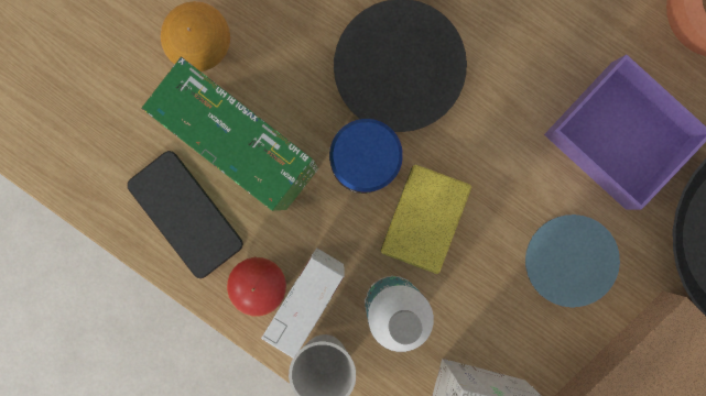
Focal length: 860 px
Measured from the camera, the plate at (400, 64) is 97 centimetres away.
The distance between the lens and the bin at (628, 133) is 97 centimetres.
From the plate at (400, 64) to pixel (332, 376) it is 36 centimetres.
The z-distance from the camera to the can at (366, 155) is 86 centimetres.
Relative to the camera, pixel (622, 376) sits at a depth of 90 centimetres.
The Euclidean distance from the bin at (628, 133) to the can at (366, 155) measures 31 centimetres.
Looking through the camera, pixel (449, 28) is about 96 centimetres away.
